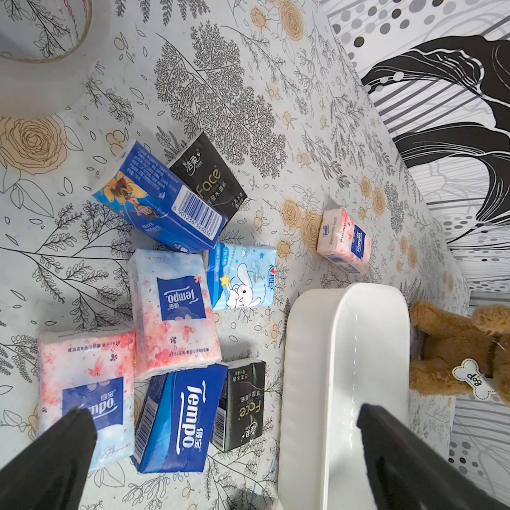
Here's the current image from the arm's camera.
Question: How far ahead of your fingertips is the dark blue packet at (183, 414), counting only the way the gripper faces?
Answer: About 70 mm.

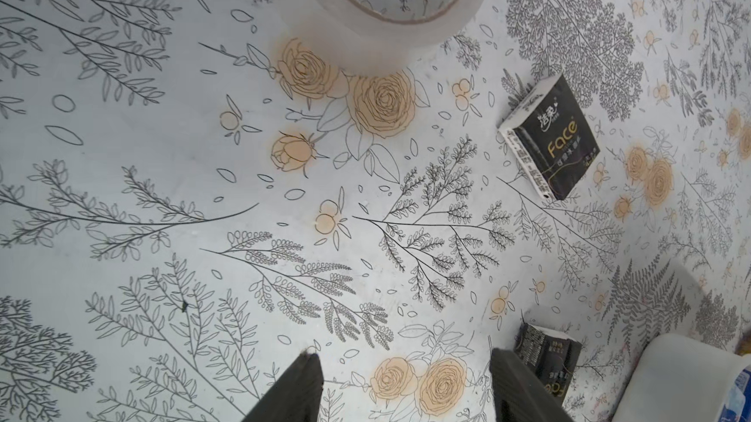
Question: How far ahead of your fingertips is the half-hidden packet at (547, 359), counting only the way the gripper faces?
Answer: About 73 mm.

